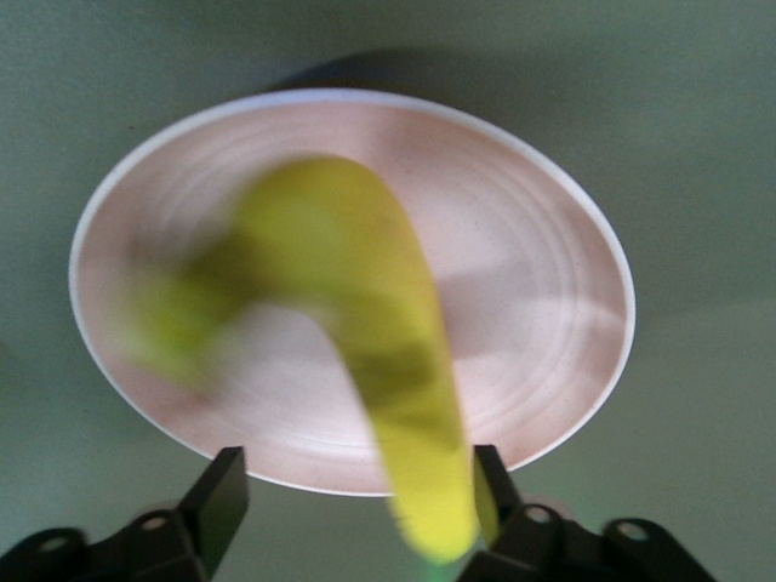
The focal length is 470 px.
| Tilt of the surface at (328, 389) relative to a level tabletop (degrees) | 2° |
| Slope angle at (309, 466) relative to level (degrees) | 22° |
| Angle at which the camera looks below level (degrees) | 51° |
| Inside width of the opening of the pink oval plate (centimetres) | 18.1 centimetres |
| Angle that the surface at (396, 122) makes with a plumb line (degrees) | 64° |
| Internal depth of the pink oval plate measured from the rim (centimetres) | 1.4 centimetres |
